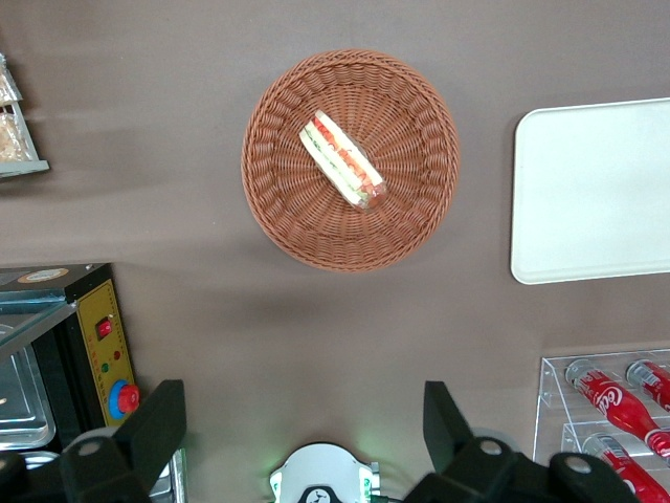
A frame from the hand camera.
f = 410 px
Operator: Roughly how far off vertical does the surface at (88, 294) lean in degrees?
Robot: 2°
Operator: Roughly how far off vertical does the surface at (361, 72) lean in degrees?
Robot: 28°
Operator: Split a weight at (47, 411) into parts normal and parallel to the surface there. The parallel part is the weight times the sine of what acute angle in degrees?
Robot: 30°
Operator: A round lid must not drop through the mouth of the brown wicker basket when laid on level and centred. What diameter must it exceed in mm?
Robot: 274 mm
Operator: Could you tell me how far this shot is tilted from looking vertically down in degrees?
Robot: 16°
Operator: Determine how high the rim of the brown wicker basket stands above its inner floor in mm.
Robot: 46 mm
